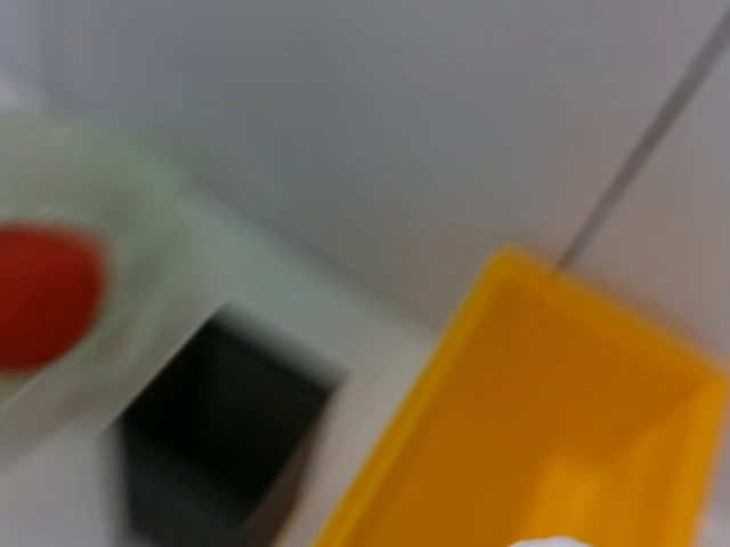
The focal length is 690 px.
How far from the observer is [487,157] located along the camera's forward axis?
0.391m

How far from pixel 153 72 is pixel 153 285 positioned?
0.153 meters

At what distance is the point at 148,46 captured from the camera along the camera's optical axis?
1.549ft

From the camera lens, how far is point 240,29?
42.3 cm

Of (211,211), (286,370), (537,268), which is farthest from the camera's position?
(211,211)

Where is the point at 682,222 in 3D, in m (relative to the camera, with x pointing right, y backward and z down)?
(0.161, -0.362, -0.027)

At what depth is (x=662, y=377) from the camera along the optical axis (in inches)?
15.46

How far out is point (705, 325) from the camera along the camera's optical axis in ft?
1.282

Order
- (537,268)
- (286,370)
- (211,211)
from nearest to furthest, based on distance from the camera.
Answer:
(286,370) → (537,268) → (211,211)

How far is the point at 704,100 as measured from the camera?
0.322 m

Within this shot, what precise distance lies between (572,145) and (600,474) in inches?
8.30

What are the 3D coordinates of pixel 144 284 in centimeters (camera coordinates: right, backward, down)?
(-14.7, -44.6, 0.6)

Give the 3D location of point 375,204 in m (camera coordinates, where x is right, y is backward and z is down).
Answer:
(0.002, -0.451, -0.046)

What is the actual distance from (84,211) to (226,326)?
0.190 metres

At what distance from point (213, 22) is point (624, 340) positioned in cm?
30.9

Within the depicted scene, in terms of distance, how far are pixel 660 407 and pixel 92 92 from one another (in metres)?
0.456

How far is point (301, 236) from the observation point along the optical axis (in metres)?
0.504

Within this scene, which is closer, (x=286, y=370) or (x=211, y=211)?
(x=286, y=370)

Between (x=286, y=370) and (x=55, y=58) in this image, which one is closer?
(x=286, y=370)

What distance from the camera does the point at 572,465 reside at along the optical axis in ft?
1.451

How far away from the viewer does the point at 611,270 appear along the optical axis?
398 millimetres

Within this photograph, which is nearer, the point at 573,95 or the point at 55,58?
the point at 573,95

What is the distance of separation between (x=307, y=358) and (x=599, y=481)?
0.199 meters
